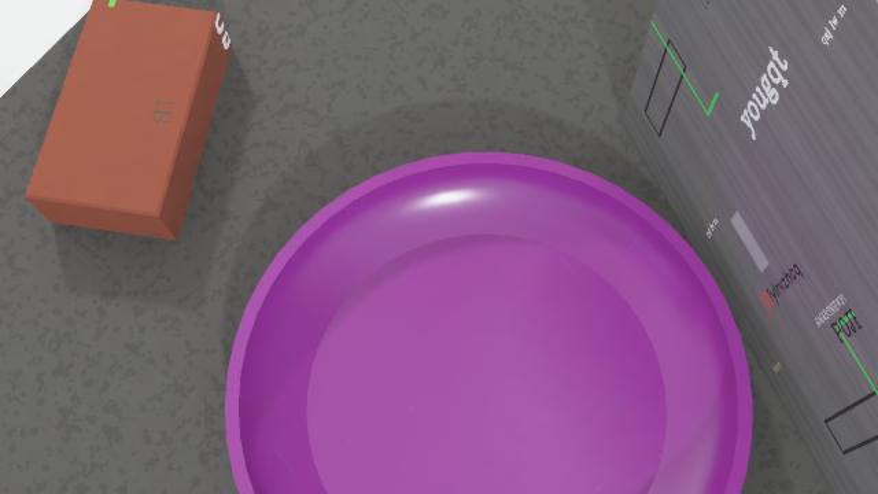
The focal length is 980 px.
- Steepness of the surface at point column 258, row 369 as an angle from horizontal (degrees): 52
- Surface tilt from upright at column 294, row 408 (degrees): 63
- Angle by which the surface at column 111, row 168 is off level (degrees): 0
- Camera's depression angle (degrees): 69
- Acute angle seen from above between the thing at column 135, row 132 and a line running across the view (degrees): 80
